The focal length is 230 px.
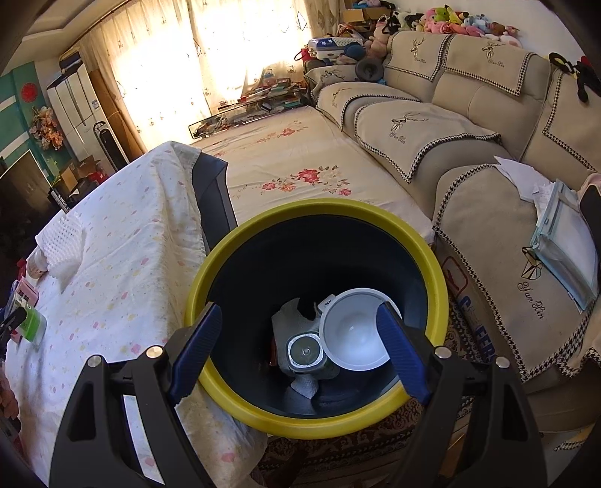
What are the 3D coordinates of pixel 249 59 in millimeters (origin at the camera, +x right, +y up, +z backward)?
(-528, 2035, -1883)

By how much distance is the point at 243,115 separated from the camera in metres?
2.071

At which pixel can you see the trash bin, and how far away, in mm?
(233, 393), 145 mm

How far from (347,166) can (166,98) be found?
230.3 centimetres

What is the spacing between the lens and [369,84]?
4.350ft

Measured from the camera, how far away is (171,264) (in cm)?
21.4

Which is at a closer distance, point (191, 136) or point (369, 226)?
point (369, 226)

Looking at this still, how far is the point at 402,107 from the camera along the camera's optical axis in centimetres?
90.3

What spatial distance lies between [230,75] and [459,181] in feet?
8.385

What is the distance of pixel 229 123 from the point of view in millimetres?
2085

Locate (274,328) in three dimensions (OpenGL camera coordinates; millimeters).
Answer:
(-34, -120, -319)

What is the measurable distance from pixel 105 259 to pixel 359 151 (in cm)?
129.8

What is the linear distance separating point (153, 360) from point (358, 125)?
1.307 meters

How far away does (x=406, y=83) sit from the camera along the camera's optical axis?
1.231 metres

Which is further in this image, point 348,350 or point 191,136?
point 191,136

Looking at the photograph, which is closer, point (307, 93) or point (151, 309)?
point (151, 309)

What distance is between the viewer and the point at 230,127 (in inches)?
82.37

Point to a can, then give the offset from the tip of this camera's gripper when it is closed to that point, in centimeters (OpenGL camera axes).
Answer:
[304, 351], offset (0.6, -8.9, -12.5)

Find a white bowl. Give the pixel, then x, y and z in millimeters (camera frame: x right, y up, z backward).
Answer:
[355,333], at (67, -104, -253)

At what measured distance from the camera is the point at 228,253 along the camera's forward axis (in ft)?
0.799
